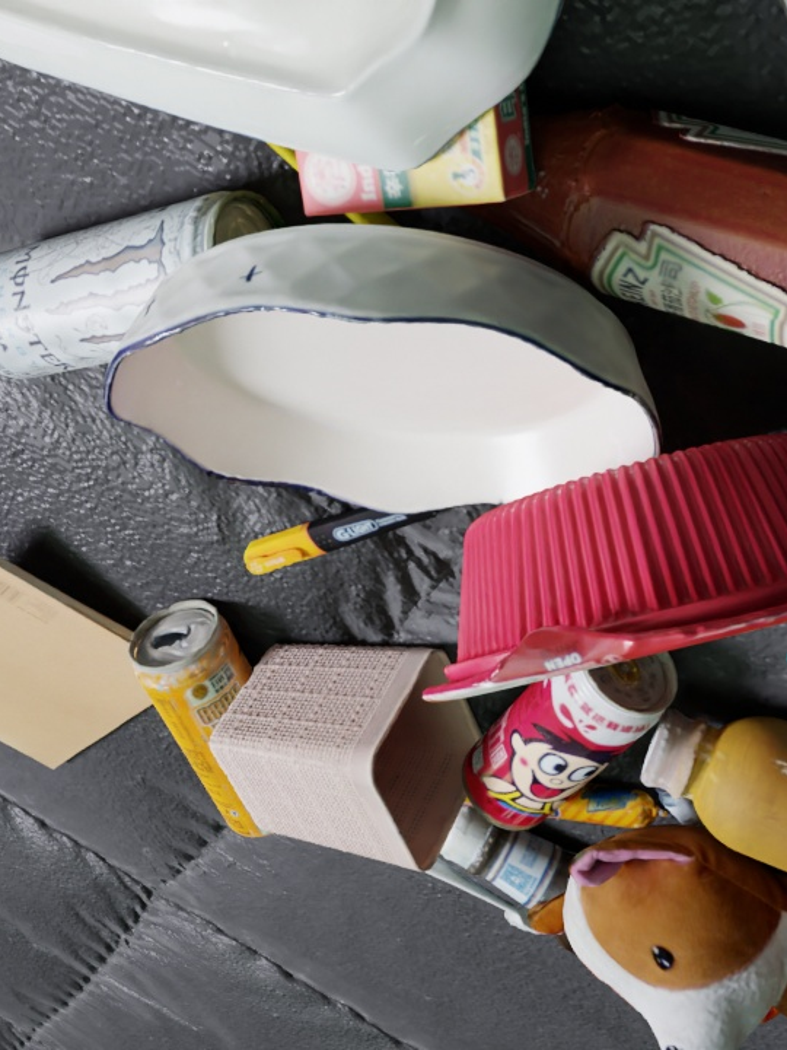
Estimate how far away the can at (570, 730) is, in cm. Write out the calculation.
Opposite edges: (470, 799), (668, 653)
True span ≈ 12.0 cm
Span in the image = sqrt((668 - 470)^2 + (799 - 653)^2) = 246 px
Focal length ≈ 1340 px
Depth = focal length * true span / span in the image = 1340 * 12.0 / 246 = 65.4 cm
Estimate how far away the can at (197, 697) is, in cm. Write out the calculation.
Opposite edges: (150, 617), (264, 835)
True span ≈ 14.2 cm
Span in the image = sqrt((264 - 150)^2 + (835 - 617)^2) = 246 px
Depth = focal length * true span / span in the image = 1340 * 14.2 / 246 = 77.3 cm
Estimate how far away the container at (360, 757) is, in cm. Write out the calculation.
Opposite edges: (209, 740), (477, 740)
True span ≈ 14.3 cm
Span in the image = 477 - 209 = 268 px
Depth = focal length * true span / span in the image = 1340 * 14.3 / 268 = 71.5 cm
